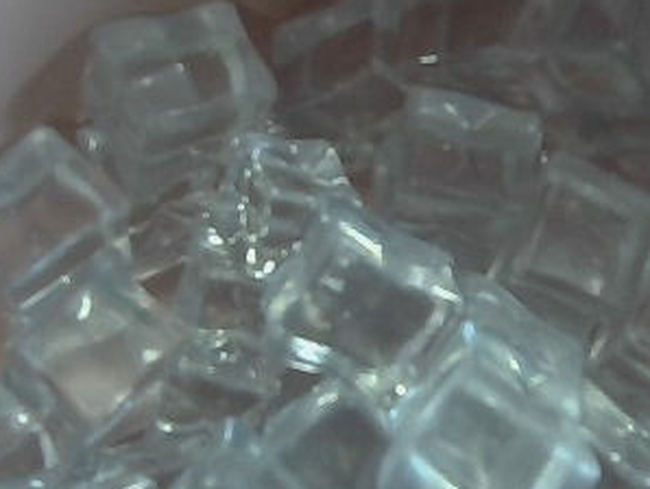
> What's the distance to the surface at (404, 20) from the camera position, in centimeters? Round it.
About 16cm.
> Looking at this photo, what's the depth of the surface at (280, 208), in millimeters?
Roughly 161mm.
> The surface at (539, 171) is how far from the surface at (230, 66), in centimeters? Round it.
That's roughly 5cm.
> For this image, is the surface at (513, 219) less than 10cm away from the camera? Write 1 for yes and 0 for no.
0
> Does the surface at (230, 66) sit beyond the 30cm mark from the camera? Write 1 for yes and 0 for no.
0
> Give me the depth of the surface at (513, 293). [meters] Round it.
Close to 0.16m.
